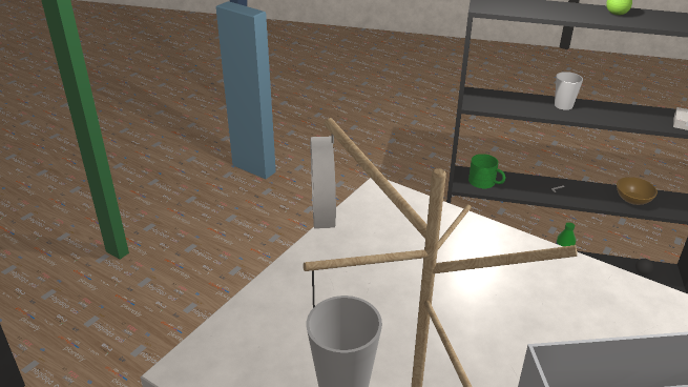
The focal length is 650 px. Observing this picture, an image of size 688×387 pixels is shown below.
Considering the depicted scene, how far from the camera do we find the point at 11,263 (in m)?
2.263

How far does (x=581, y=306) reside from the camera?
114.8cm

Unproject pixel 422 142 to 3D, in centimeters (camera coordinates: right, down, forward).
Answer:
(35.3, -22.8, 291.2)

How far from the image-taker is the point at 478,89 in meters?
2.008

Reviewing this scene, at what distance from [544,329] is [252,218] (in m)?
1.526

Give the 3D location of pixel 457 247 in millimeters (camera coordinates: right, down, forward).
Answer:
(223, 106, 1277)

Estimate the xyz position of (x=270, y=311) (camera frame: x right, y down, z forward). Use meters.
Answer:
(-0.125, 0.202, 1.141)

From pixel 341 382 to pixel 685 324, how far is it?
0.761m

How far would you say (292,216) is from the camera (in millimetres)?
2475

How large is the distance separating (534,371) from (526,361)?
29 millimetres

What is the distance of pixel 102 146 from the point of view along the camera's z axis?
2041 mm

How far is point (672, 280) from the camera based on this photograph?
2173 millimetres

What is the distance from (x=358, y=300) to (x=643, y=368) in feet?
1.836

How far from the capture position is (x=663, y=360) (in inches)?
38.05

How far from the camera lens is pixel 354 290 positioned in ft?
3.877

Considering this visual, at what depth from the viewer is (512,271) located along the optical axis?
4.007 feet
